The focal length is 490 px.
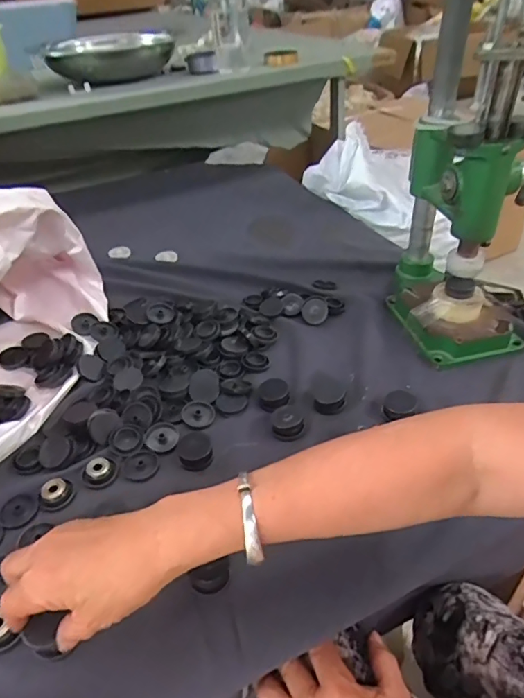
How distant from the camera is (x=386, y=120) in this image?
6.028 feet

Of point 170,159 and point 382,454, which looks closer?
point 382,454

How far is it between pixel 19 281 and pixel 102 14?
2.139 m

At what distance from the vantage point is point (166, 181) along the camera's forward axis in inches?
44.09

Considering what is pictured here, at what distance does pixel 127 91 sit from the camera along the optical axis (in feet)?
3.103

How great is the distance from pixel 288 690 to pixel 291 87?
1064 millimetres

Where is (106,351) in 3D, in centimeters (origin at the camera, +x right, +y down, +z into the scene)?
(-18.9, 0.3, 60.3)

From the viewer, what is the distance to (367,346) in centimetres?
58.8

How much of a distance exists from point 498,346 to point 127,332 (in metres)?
0.443

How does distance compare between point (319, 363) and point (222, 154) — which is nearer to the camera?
point (319, 363)

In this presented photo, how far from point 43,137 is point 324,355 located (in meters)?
0.736

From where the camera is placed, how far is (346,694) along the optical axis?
352 millimetres

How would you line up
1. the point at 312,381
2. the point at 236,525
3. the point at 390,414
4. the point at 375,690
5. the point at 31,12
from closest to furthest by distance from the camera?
the point at 236,525 < the point at 375,690 < the point at 390,414 < the point at 312,381 < the point at 31,12

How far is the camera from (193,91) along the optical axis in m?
0.983

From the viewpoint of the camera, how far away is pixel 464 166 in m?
0.493

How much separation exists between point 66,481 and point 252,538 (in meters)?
0.234

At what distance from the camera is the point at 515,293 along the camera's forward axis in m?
1.354

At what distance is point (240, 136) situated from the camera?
1.143m

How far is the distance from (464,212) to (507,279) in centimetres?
123.5

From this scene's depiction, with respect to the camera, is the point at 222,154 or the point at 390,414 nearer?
the point at 390,414

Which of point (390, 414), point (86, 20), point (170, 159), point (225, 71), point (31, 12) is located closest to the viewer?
point (390, 414)

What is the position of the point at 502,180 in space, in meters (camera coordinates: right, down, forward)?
(0.245, -0.171, 0.507)

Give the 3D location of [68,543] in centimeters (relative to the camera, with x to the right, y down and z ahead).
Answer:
(-12.2, 12.4, 30.9)
